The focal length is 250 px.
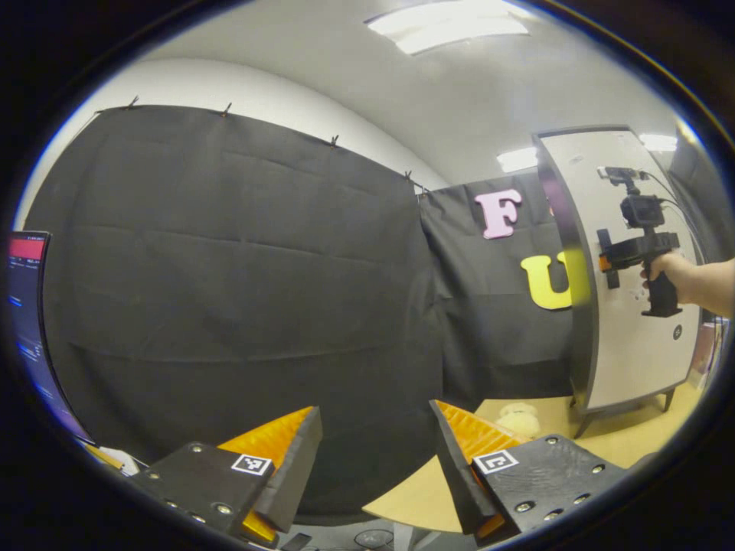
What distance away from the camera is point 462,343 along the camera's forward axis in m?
1.162

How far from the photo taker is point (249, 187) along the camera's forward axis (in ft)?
2.575

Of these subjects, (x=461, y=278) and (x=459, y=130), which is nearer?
(x=461, y=278)

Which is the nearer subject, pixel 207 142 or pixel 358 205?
pixel 207 142

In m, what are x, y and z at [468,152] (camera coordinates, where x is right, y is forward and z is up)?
(1.439, 2.855, 1.985)

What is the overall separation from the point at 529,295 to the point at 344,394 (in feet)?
3.392

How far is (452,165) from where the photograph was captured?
321.6cm

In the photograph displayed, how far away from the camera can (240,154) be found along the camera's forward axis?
2.539 feet

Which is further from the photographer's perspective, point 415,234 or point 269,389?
point 415,234

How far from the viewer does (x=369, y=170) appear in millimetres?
1366

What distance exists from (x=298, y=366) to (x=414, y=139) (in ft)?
10.520

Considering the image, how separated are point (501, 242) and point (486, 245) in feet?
0.322

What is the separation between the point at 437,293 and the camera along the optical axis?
135.1 centimetres

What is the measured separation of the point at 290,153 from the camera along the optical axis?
37.85 inches

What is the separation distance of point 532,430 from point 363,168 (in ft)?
5.198

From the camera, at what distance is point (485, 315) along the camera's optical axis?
1154 mm

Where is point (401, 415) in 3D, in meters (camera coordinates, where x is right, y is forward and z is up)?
(0.157, 0.939, -0.727)

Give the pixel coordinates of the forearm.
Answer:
[708, 283]
